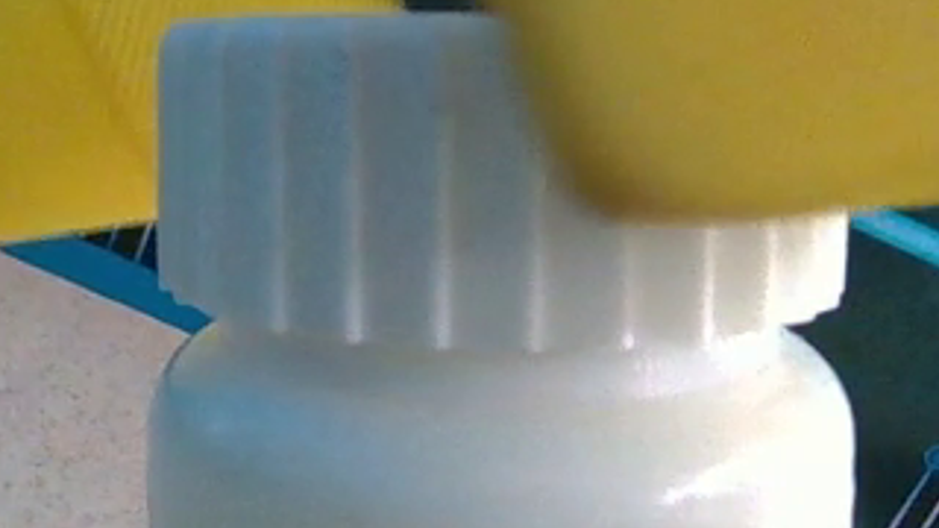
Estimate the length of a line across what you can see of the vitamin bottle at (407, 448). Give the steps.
Real size: about 4.0 cm
Edge pixels: (151, 448), (852, 448)
Apparent size = 852 - 151 = 701 px
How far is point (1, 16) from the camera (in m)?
0.095
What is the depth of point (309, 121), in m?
0.054
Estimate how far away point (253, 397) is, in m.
0.061
